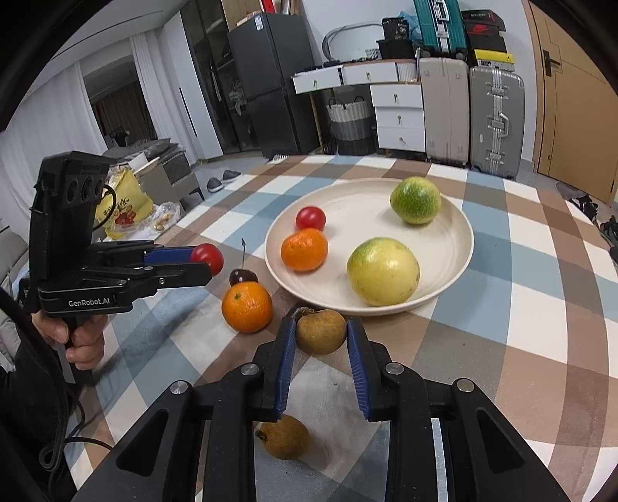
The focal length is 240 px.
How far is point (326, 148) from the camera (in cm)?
231.1
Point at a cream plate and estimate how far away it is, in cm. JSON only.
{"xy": [455, 247], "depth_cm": 24.5}
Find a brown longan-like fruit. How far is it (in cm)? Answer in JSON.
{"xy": [321, 331], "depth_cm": 13.2}
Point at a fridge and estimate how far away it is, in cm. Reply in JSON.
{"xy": [270, 80], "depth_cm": 188.3}
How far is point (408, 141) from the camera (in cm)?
174.9
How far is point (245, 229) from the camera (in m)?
0.389
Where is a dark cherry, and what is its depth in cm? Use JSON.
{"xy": [243, 276], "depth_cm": 25.2}
